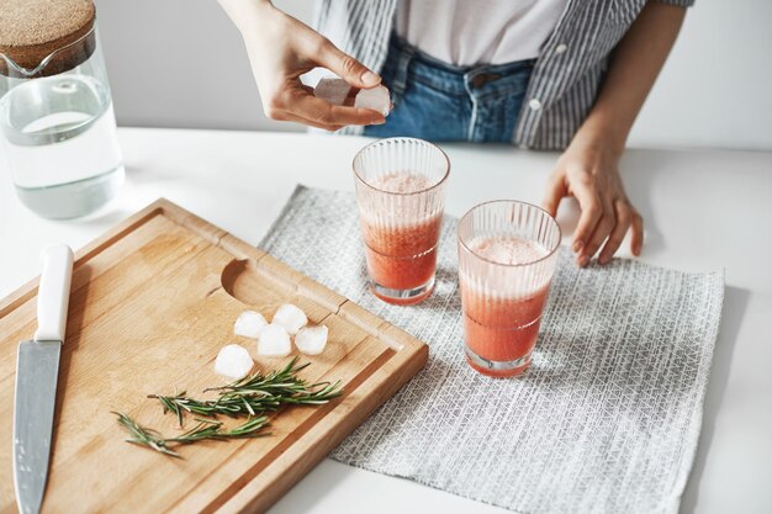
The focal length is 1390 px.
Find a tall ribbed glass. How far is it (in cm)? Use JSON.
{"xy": [505, 282], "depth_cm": 103.8}
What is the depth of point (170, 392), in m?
1.06
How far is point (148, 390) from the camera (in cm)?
105.8
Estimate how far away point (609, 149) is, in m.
1.28
